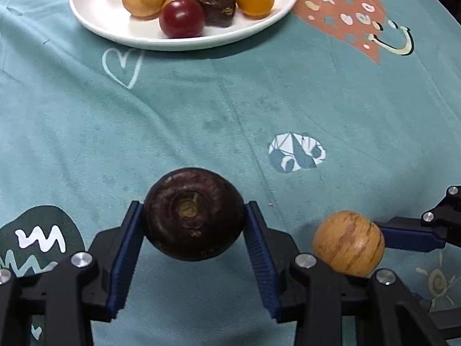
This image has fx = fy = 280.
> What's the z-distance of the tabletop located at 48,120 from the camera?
The distance between the lens and the tabletop is 22.1 centimeters.
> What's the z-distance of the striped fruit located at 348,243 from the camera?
The distance between the lens and the striped fruit located at 348,243 is 11.3 centimeters.
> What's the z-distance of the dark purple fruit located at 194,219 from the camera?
The distance between the lens and the dark purple fruit located at 194,219 is 10.4 centimeters.
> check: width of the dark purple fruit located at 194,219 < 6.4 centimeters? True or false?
true
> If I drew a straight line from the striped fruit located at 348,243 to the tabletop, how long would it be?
The tabletop lies at a distance from the striped fruit located at 348,243 of about 23.9 centimeters.
